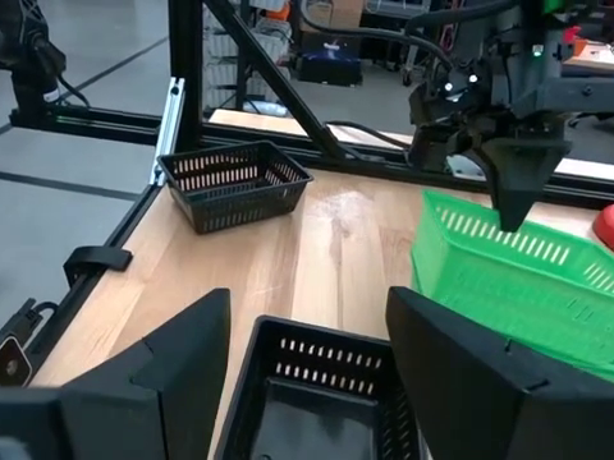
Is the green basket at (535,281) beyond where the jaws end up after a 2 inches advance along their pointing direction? yep
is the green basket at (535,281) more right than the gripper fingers yep
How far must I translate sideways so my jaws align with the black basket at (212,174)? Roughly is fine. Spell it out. left: three inches
